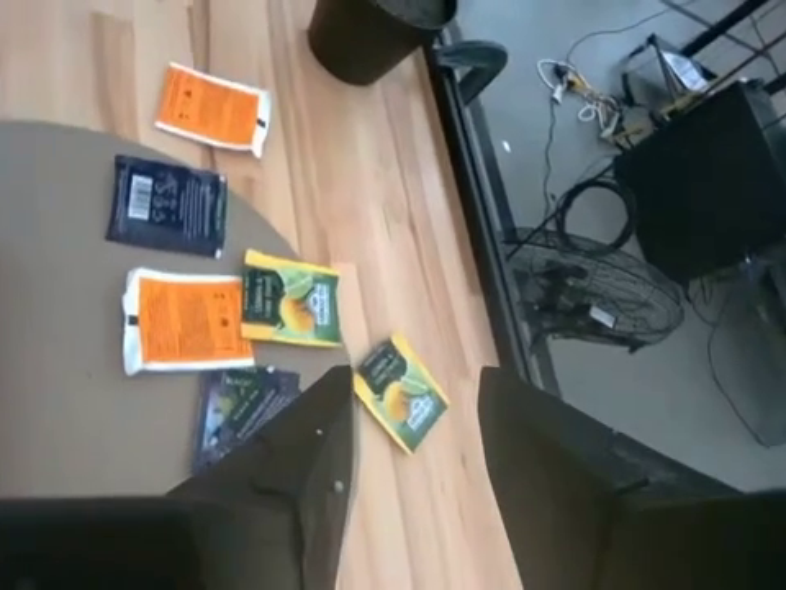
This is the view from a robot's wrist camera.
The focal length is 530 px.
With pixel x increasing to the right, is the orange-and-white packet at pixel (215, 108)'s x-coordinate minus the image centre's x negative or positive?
negative
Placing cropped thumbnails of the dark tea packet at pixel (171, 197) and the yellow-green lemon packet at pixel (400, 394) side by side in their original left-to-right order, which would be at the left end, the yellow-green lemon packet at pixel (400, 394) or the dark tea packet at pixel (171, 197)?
the dark tea packet
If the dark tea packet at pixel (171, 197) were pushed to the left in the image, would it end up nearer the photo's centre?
no
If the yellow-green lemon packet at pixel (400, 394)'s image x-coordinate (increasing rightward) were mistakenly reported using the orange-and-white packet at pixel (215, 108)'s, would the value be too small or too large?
too small
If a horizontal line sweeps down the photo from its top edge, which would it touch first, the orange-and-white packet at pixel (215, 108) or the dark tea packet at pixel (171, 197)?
the orange-and-white packet
